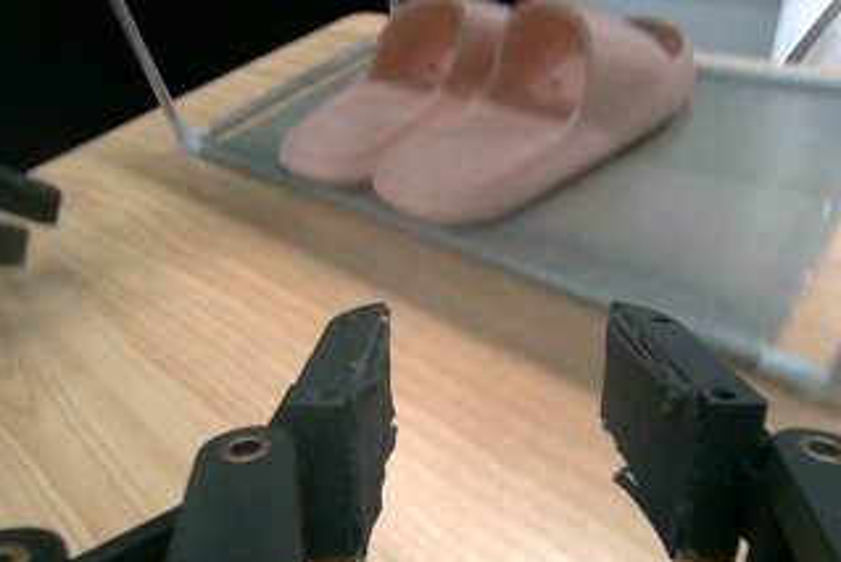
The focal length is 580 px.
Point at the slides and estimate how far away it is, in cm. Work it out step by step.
Position in the image: (486, 101)
Opposite edges: (315, 113), (676, 113)
Size in pixels = 676 − 315 = 361 px
Actual size ≈ 24.2 cm
Distance from the camera = focal length × actual size / size in pixels = 580 × 24.2 / 361 = 38.9 cm
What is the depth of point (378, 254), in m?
0.329
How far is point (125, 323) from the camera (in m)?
0.321
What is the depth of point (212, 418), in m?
0.261
